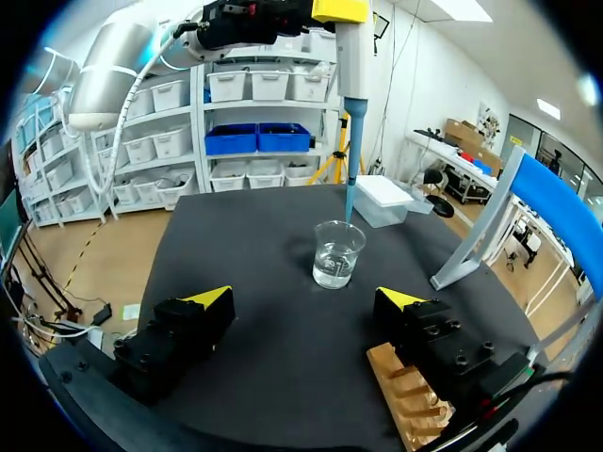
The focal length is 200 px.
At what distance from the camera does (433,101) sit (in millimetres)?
2094

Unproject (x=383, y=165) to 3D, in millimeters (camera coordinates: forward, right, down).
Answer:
(2533, 1085, -753)

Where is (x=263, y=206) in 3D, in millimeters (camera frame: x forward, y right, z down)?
(444, -96, -29)

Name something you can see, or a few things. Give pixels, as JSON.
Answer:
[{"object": "wooden rack", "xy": [404, 395]}]

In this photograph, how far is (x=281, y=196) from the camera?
487mm

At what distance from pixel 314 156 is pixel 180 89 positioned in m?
1.503

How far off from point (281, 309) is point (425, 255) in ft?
0.977

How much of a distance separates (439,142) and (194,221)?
7.249 feet

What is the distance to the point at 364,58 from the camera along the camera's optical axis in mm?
114

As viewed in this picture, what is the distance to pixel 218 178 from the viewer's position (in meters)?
1.648

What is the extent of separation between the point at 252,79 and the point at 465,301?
1.590 m

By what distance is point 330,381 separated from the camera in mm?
167

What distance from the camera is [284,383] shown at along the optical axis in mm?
162

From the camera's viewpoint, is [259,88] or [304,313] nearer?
[304,313]

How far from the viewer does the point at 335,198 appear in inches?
19.72

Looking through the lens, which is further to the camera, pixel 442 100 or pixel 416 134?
pixel 442 100

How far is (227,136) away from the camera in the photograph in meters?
1.326

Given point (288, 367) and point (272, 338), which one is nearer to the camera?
point (288, 367)
